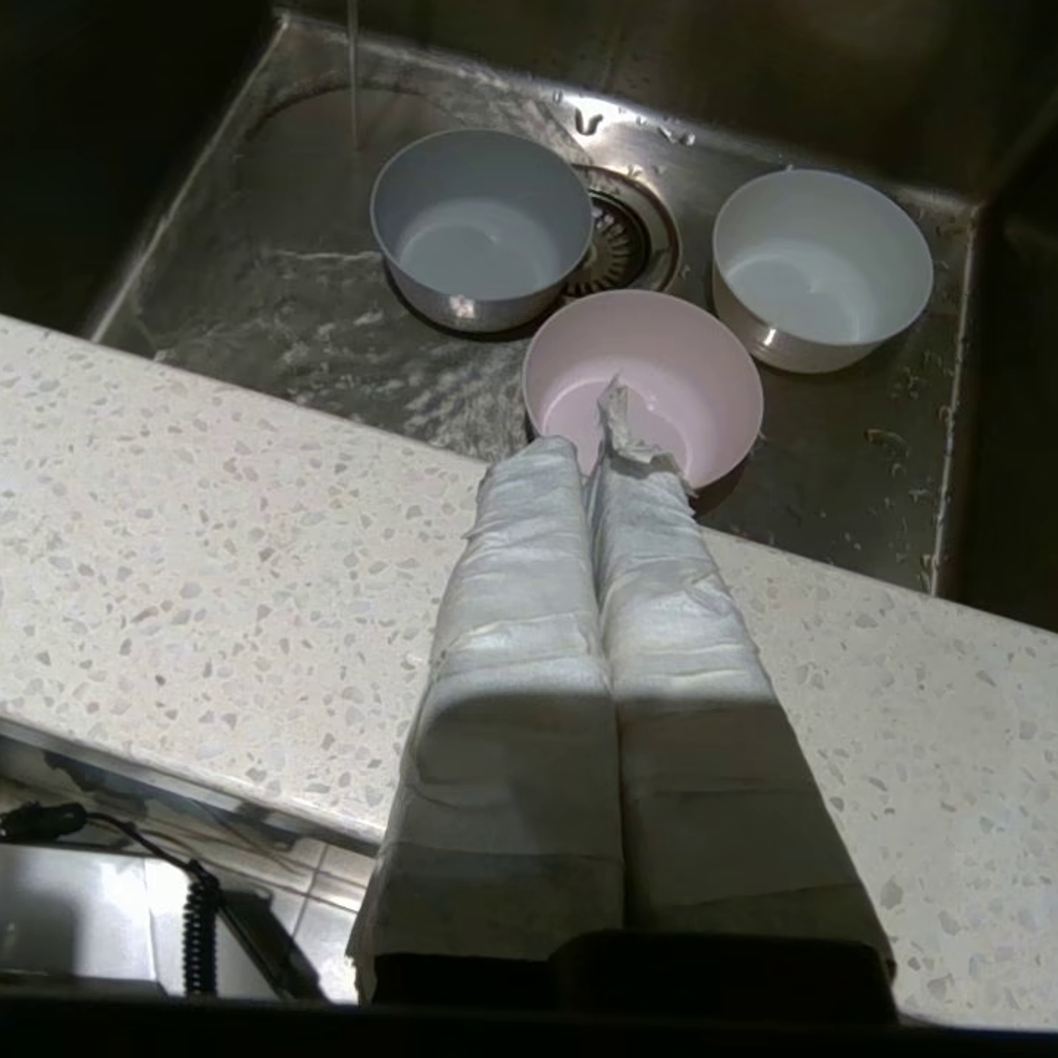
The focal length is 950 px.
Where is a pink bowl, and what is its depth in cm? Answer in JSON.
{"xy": [638, 335], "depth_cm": 52.5}
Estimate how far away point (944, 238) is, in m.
0.596
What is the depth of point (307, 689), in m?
0.218
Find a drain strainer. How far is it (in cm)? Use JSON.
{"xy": [632, 254], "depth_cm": 56.8}
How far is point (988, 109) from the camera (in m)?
0.547
